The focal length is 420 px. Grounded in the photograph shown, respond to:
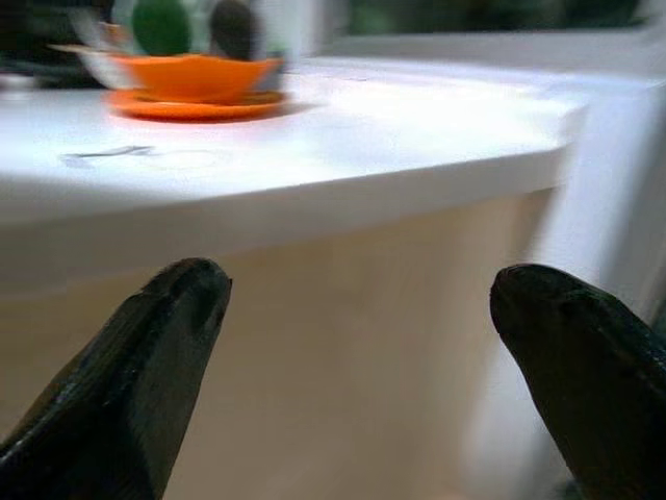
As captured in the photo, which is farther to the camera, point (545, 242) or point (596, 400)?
point (545, 242)

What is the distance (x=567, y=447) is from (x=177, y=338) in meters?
0.076

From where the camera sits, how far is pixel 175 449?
0.074m

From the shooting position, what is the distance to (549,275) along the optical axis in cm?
8.6

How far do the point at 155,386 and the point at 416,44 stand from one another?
0.873 meters

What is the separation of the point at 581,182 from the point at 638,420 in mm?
381

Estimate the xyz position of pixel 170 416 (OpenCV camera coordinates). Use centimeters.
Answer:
(-2.8, 2.9, 7.1)

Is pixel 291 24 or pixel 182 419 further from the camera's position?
pixel 291 24

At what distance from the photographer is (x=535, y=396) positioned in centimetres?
9.0

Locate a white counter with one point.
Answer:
(312, 156)

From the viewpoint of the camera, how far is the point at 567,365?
2.94 inches

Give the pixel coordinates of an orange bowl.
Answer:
(193, 78)

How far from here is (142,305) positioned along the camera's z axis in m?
0.074

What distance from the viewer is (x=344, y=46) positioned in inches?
34.37

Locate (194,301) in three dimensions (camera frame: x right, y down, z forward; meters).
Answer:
(-0.027, 0.011, 0.083)

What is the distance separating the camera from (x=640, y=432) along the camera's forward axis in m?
0.062

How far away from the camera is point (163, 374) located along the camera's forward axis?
6.9 centimetres

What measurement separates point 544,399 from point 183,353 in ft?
0.236

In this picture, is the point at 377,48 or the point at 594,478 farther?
the point at 377,48
